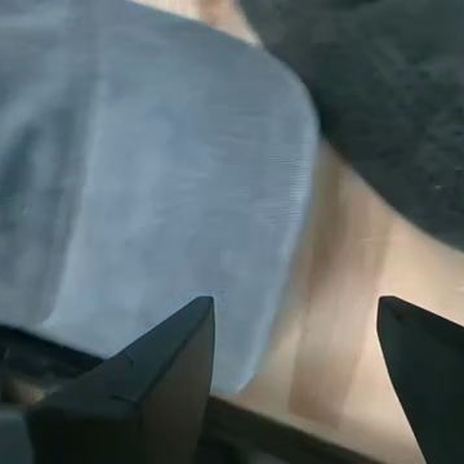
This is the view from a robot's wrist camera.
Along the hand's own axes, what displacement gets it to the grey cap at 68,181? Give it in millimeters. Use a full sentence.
It's 66 millimeters left, 28 millimeters up and 27 millimeters forward in the gripper's frame.
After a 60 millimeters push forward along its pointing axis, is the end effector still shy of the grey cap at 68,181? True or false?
False.
